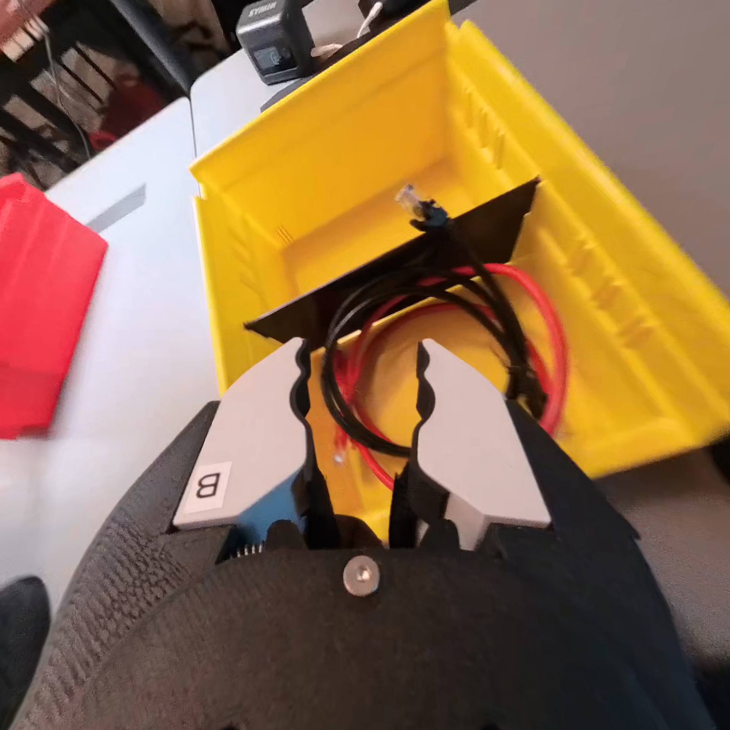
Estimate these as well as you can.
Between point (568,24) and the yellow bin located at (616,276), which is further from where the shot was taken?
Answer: point (568,24)
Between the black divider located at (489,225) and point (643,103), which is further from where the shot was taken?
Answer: point (643,103)
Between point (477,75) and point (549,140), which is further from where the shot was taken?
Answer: point (477,75)
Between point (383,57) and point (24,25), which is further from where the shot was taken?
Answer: point (24,25)
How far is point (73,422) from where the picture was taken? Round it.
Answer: 37 cm
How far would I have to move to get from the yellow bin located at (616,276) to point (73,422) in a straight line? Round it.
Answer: 53 cm
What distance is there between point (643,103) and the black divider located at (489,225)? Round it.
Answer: 20 cm
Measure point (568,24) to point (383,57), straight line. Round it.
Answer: 22 cm
